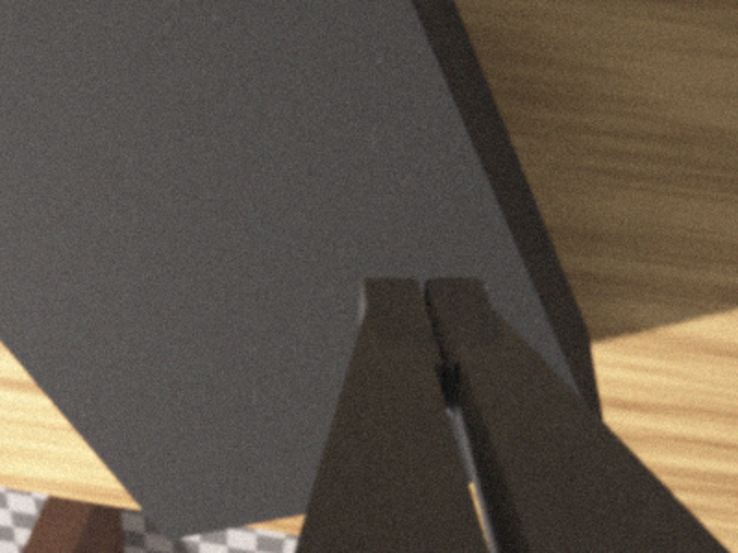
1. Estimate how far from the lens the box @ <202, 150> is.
Maybe 9.3in.
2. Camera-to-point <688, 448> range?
Somewhere near 14.9in.
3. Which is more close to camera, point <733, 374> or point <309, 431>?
Point <309, 431>, I think.
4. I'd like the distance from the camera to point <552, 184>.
Maybe 12.0in.
